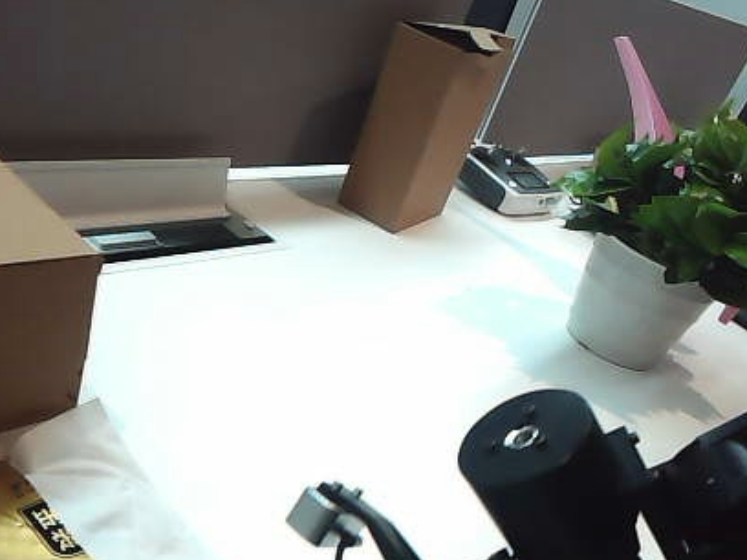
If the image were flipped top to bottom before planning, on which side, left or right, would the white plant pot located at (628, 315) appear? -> Right
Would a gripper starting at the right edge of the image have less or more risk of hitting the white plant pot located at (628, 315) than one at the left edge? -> More
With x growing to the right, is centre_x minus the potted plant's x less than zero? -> Yes
